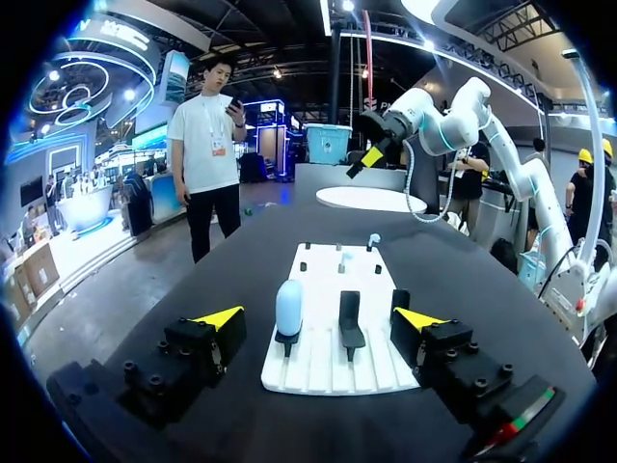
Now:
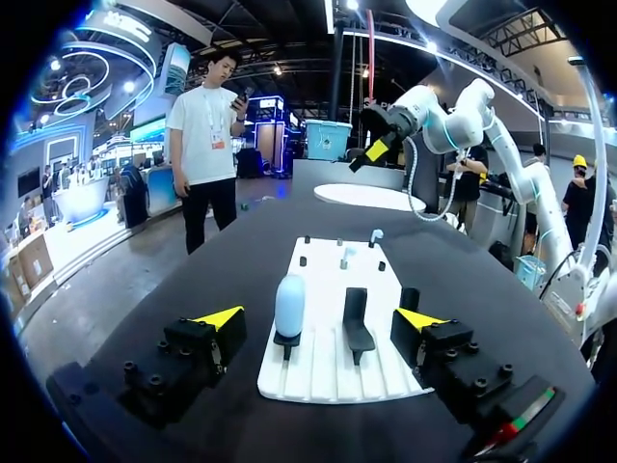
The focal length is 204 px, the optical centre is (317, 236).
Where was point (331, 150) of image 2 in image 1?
[332, 154]
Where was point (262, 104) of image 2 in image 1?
[263, 108]
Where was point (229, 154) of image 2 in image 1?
[232, 160]
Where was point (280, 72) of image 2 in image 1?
[279, 76]
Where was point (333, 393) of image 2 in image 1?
[328, 385]
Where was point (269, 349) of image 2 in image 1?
[272, 346]
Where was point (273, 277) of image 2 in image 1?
[274, 281]
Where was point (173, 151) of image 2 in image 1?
[174, 160]
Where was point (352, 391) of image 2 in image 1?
[345, 384]
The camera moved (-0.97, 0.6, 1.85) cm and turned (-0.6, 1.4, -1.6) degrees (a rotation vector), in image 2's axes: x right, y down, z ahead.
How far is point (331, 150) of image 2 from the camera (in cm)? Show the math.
Same point in image 1: (332, 154)
Lens distortion: small
Without the rotation = (332, 154) rotated by (0.6, -1.4, 1.6) degrees = (329, 152)
Disparity in x = 329 - 331 = -2 px, too small to triangulate
Depth ≈ 146.9 cm
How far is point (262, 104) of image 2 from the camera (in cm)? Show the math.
Same point in image 1: (263, 108)
Lens distortion: too large to triangulate
Depth ≈ 473.7 cm
